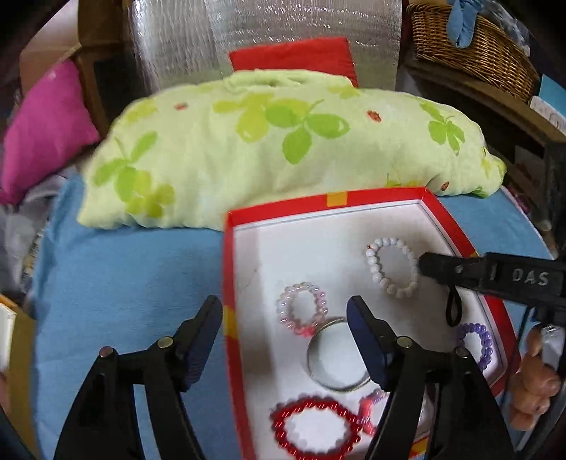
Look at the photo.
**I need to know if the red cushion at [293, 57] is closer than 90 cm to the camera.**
yes

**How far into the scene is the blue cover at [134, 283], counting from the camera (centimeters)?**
21.1 cm from the camera.

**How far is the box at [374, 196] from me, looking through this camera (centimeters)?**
24.8 cm from the camera.

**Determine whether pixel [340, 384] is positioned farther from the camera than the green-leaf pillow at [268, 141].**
no

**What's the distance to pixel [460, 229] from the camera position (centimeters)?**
Approximately 19.5 cm.

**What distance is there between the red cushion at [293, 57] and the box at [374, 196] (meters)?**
Approximately 0.600 m.

